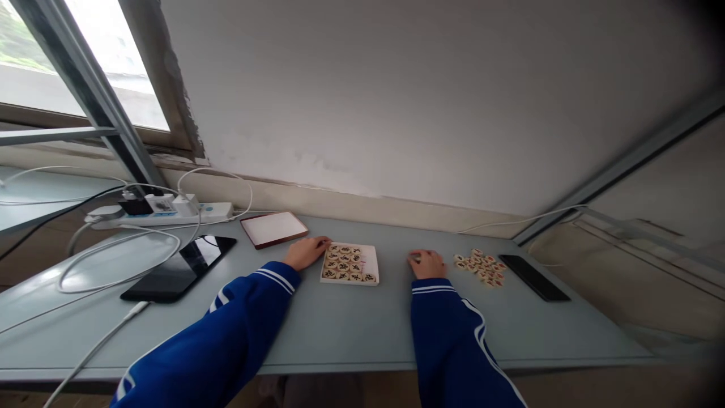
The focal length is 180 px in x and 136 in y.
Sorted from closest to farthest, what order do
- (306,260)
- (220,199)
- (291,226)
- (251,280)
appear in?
(251,280) → (306,260) → (291,226) → (220,199)

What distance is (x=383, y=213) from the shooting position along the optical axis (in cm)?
53.9

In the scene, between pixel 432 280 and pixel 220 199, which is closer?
pixel 432 280

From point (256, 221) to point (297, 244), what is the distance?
16.9cm

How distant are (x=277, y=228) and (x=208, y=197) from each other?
10.73 inches

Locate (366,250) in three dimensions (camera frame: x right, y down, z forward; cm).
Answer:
(1.2, 14.8, 44.1)

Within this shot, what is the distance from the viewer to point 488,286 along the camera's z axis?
0.421 m

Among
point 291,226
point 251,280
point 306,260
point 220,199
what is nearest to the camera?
point 251,280

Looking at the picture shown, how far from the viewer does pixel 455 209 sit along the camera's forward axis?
1.914ft

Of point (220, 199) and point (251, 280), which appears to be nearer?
point (251, 280)

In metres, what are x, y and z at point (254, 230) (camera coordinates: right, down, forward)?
(-0.258, 0.081, 0.429)

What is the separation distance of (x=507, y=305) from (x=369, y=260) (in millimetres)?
329

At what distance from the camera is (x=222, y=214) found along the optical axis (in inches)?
17.16

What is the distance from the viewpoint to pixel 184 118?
36.4 centimetres

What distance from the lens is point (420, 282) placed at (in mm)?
358

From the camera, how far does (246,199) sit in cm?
50.2

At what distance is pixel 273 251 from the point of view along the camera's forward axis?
387 mm

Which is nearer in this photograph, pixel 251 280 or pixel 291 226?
pixel 251 280

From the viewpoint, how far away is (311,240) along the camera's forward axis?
383mm

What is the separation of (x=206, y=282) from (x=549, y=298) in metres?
0.732

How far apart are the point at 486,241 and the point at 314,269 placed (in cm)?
63.4

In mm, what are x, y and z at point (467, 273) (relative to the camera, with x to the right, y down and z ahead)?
(266, 227, 447)

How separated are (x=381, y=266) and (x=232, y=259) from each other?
323 millimetres
